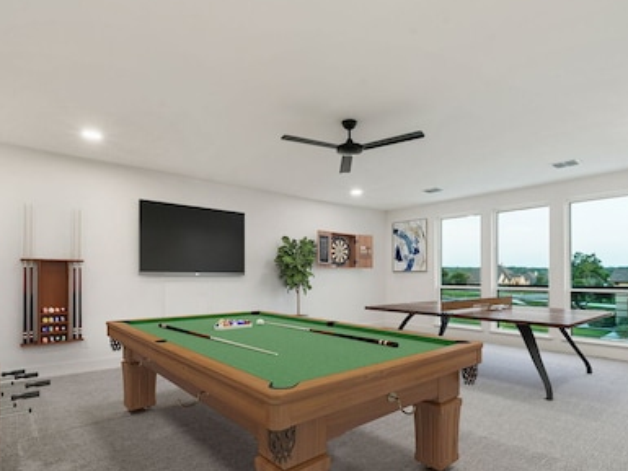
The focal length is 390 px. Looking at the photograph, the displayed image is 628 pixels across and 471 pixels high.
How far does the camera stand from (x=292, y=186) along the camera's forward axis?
6568mm

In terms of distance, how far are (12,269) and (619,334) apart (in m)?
8.02

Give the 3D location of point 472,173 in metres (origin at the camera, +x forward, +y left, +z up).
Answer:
(5.73, -2.27, 0.86)

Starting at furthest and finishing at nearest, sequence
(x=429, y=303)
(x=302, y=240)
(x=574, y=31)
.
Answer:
(x=302, y=240) > (x=429, y=303) > (x=574, y=31)

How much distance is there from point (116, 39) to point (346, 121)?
1974 mm

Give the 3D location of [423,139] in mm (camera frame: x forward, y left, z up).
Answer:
(4325, -1176, 1013)

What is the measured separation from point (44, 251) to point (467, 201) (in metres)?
6.73

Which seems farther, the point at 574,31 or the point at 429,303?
the point at 429,303

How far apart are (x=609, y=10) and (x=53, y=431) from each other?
4.58 metres

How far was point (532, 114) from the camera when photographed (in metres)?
3.72

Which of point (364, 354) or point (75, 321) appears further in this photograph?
point (75, 321)

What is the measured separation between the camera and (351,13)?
2.35 m

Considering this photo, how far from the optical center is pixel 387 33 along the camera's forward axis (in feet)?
8.29

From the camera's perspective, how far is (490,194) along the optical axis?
7.07 meters

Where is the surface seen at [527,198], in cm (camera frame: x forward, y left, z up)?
(659, -355, 59)

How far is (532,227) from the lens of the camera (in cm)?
668

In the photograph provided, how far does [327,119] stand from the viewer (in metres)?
3.81

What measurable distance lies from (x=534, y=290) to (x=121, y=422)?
6.37m

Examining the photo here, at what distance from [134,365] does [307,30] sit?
9.48 ft

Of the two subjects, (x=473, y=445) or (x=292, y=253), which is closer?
(x=473, y=445)

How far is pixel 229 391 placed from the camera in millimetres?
1603

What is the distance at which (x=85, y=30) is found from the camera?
250cm

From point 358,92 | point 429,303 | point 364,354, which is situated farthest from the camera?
point 429,303
